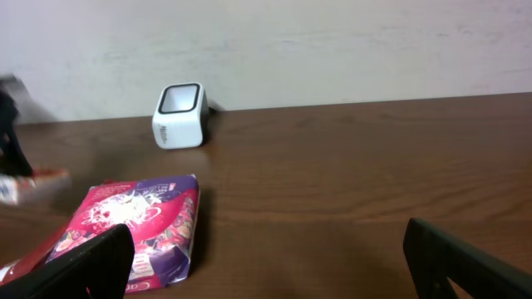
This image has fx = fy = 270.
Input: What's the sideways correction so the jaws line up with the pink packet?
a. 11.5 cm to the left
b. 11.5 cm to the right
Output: a
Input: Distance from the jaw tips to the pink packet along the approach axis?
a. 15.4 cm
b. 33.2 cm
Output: a
